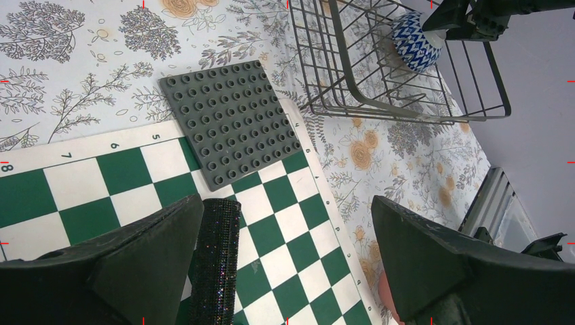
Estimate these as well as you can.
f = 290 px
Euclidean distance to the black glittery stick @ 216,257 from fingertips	13.7 cm
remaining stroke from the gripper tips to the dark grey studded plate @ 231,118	16.9 cm
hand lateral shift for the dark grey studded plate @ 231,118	left: 6.3 cm
